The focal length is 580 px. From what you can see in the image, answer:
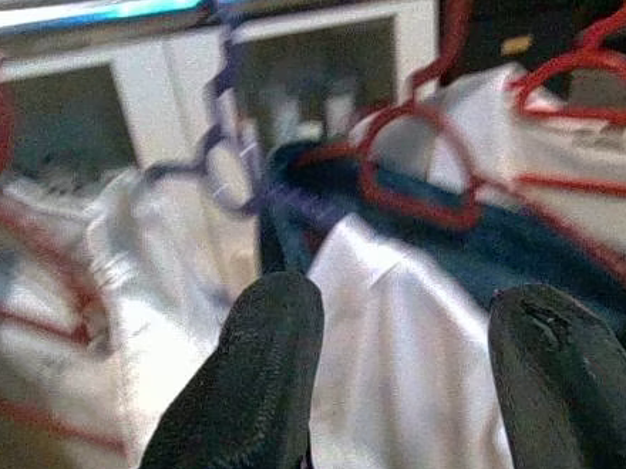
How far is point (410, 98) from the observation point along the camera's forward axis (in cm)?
35.3

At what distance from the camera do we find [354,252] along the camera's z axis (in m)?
0.239

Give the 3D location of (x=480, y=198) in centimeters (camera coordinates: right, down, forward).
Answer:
(9.8, -2.1, 33.5)

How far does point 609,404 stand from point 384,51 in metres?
0.856

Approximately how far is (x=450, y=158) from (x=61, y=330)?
23.9cm

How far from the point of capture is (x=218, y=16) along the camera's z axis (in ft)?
0.789

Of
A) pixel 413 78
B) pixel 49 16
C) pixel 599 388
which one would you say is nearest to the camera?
pixel 599 388

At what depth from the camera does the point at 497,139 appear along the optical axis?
13.92 inches

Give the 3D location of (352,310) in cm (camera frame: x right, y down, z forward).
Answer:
(1.7, 3.2, 24.2)

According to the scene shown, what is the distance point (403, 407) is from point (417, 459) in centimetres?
2.7

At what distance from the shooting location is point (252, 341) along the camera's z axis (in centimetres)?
7.7

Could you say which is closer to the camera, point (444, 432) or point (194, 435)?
point (194, 435)

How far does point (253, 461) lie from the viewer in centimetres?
6.1

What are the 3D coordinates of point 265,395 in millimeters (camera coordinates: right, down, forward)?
(-5, 18, 66)

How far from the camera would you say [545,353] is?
0.074 m

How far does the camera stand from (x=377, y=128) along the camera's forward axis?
35.2cm

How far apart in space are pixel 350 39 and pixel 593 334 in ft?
2.724

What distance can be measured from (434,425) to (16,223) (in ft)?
0.601

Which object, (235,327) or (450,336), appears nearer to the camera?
(235,327)

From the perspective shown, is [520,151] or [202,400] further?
[520,151]

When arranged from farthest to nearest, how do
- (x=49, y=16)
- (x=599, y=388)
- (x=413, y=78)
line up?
1. (x=413, y=78)
2. (x=49, y=16)
3. (x=599, y=388)

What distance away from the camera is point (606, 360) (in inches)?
2.69
